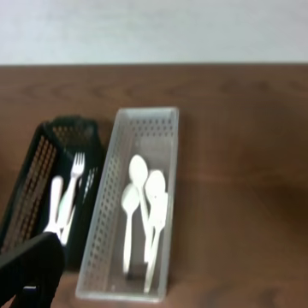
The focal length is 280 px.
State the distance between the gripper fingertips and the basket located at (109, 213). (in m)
0.43
